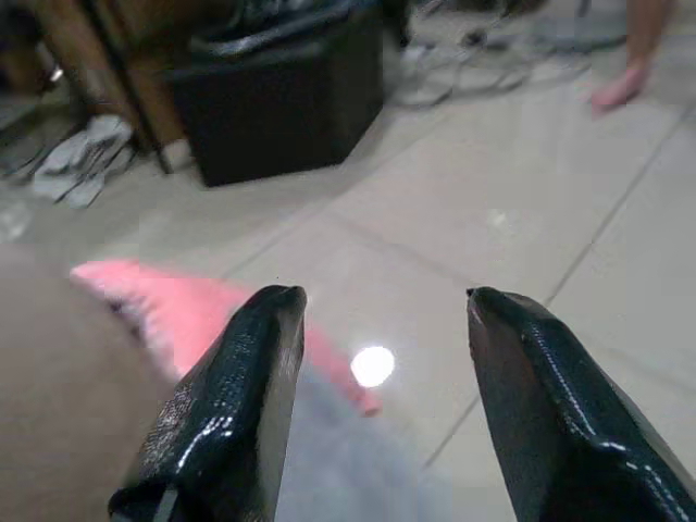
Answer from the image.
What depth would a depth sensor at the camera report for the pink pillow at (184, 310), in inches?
It's 17.1 inches away.

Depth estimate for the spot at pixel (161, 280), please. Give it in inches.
19.0 inches, roughly.

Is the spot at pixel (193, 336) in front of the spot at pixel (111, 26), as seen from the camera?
yes

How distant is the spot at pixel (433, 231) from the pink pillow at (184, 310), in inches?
Straight line: 23.9 inches.

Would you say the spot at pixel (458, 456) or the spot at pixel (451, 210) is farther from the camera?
The spot at pixel (451, 210) is deeper.

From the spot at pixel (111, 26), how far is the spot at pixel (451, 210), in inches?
Approximately 37.0 inches.

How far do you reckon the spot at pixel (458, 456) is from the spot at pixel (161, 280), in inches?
My estimate is 17.8 inches.

